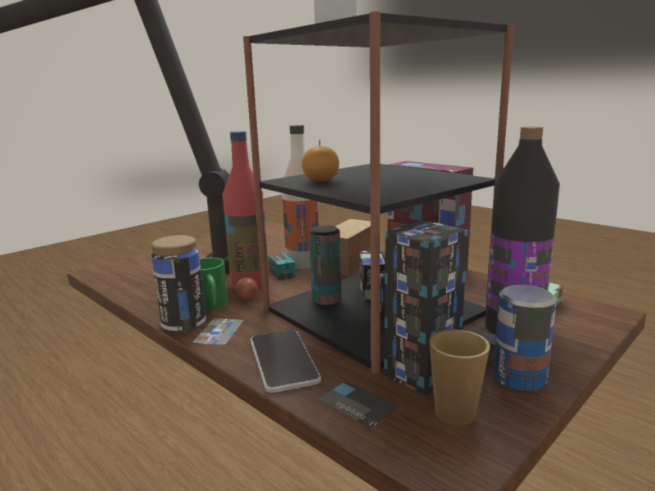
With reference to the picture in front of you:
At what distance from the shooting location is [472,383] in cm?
54.9

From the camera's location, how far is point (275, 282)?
1011 mm

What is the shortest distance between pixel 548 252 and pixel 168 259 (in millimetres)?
568

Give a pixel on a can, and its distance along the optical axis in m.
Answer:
(325,265), 0.843 m

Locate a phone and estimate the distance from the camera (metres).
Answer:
(284, 361), 0.701 metres

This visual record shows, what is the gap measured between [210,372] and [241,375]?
0.067 metres

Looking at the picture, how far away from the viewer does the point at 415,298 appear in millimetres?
601

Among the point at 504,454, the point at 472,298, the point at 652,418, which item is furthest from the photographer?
the point at 652,418

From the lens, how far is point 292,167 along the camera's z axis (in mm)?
1033

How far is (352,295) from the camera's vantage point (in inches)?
36.00

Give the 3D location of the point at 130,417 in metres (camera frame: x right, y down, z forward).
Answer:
(-0.838, 0.734, 2.129)

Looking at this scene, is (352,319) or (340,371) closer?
(340,371)

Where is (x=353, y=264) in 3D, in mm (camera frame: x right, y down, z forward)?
(54, 40, 1045)

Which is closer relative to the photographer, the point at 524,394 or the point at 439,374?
the point at 439,374

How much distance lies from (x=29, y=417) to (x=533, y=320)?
2274 mm

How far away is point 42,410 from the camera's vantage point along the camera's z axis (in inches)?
86.55

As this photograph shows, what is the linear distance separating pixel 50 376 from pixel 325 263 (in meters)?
2.209

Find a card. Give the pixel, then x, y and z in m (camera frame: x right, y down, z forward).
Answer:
(359, 404), at (0.039, 0.195, 0.612)

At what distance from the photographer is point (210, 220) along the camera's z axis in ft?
3.436

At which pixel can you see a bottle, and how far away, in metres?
(298, 208), 1.042 metres

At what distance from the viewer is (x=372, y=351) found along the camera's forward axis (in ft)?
2.201
